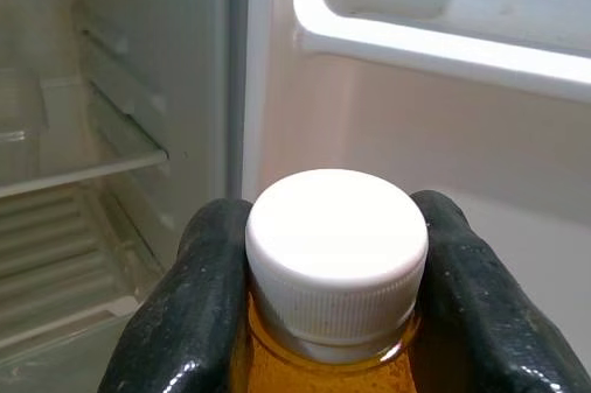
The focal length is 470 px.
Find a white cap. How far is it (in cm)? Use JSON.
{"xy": [336, 241], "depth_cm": 6.9}
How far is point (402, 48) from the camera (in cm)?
18.9
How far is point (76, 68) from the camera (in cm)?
58.7
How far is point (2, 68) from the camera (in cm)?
54.2
